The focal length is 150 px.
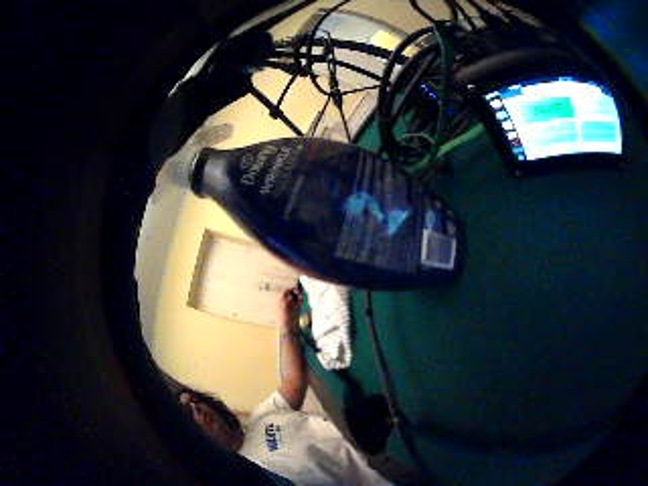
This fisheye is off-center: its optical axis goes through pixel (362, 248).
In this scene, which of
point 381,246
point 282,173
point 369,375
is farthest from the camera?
point 369,375

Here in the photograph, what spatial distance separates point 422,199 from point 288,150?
0.103 m

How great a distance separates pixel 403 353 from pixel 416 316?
53 mm

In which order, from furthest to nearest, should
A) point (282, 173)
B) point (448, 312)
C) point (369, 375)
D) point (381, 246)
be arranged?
1. point (369, 375)
2. point (448, 312)
3. point (381, 246)
4. point (282, 173)

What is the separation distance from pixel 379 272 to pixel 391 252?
1.6cm

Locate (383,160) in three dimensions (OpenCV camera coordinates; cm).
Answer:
(1.6, -6.9, 11.0)

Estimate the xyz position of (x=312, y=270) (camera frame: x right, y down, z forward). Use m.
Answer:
(-0.029, 0.013, 0.086)

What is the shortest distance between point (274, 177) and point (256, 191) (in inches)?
0.48

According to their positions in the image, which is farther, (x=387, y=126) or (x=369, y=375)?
(x=369, y=375)

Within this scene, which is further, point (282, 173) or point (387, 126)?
point (387, 126)

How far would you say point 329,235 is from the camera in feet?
0.273

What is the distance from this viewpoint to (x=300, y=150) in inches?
2.99

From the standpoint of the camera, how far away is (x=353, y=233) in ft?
0.294

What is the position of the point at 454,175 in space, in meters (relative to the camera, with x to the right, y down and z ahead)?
(0.113, -0.091, 0.160)

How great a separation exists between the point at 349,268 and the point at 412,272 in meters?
0.047

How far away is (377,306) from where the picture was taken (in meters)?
0.242

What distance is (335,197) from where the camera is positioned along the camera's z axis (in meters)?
0.085

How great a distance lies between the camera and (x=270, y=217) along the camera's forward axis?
0.228ft

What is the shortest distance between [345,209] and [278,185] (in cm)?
3.9

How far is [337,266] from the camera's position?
88 millimetres

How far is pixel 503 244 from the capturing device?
0.332ft

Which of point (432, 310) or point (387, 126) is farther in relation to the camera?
point (432, 310)

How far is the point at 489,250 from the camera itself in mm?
113
